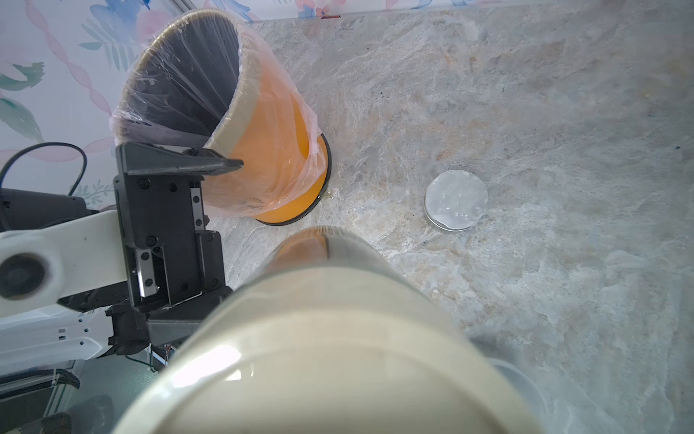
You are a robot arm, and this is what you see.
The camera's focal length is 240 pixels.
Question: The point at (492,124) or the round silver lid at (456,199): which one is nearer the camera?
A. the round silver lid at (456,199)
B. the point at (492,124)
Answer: A.

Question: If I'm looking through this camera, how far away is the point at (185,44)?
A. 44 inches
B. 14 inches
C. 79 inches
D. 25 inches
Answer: B.

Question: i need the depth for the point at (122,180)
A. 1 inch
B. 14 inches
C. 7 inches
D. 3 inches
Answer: C.

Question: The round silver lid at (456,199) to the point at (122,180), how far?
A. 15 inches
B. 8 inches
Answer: A.

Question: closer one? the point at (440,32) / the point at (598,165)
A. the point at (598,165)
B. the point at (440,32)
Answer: A.

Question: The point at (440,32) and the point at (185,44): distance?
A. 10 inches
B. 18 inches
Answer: B.

